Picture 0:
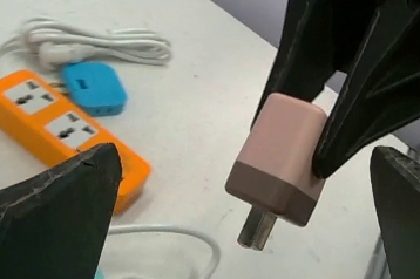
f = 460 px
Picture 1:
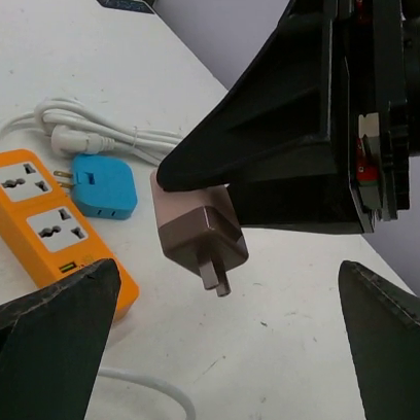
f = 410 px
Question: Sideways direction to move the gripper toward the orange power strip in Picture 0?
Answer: Left.

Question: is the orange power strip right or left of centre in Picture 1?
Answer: Left.

